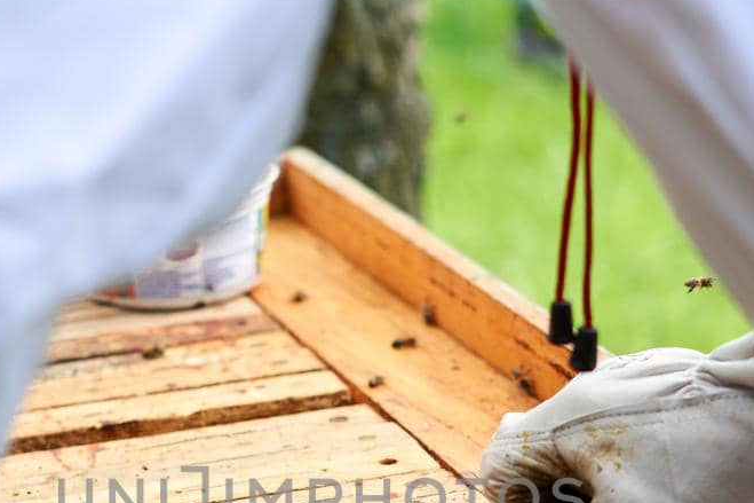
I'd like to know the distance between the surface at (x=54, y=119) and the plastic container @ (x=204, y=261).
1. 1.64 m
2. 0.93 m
2
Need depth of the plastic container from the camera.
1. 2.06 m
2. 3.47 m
1
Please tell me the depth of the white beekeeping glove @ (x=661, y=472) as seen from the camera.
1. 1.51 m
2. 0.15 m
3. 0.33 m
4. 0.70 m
1
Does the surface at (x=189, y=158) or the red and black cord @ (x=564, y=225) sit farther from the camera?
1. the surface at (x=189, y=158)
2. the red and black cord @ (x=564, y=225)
2
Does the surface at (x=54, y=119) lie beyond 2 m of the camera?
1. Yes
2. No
2
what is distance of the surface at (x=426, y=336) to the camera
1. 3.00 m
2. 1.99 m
2
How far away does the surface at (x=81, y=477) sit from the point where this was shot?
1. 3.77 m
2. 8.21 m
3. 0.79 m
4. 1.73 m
4
